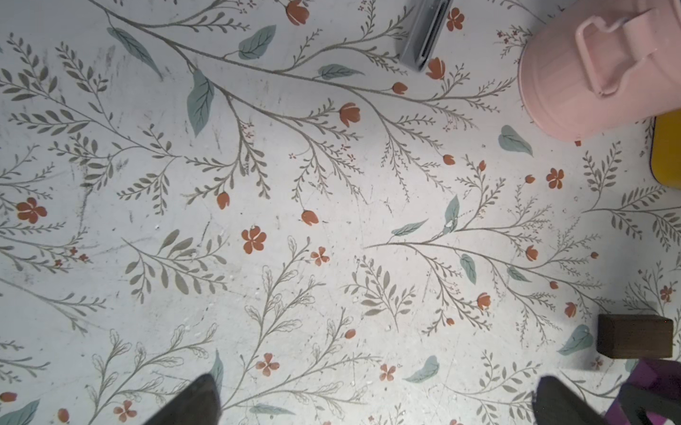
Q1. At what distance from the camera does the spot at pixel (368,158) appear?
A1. 22.8 cm.

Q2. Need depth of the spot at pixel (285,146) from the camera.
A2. 22.5 cm.

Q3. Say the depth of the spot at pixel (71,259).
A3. 21.6 cm.

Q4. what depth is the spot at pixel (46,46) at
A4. 21.6 cm.

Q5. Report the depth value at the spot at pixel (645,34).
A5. 13.9 cm.

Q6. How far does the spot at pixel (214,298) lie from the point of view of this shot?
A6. 22.1 cm.

